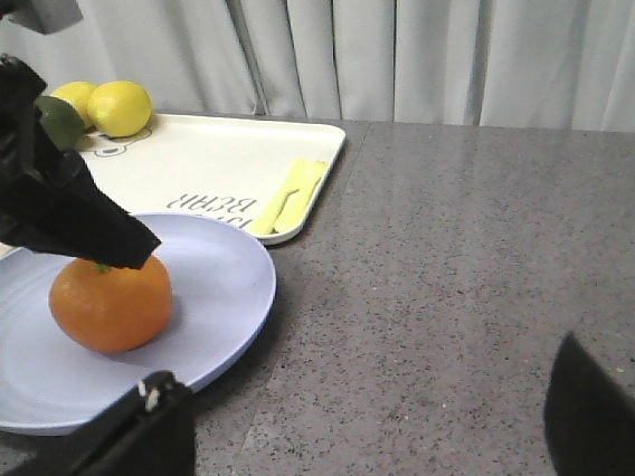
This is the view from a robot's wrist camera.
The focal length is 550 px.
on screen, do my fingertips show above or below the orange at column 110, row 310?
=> below
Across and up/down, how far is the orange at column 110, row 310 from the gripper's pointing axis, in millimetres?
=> left: 157 mm, then down: 82 mm
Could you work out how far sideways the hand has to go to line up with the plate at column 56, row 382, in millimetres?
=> left: 196 mm
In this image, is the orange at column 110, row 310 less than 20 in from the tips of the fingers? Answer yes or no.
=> yes
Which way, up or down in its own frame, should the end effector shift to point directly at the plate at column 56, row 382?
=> down
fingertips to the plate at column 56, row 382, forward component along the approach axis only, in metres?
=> 0.206 m
